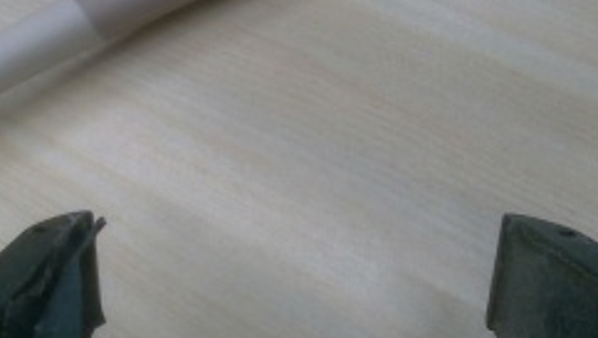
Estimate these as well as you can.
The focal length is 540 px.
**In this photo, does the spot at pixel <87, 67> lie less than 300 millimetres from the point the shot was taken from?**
Yes

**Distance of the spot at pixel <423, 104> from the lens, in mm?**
Somewhere near 146 millimetres.

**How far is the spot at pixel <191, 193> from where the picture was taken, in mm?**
Its depth is about 134 millimetres.

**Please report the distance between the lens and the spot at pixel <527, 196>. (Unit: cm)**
About 13.6 centimetres.

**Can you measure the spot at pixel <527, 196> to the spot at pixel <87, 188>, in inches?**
~4.3 inches

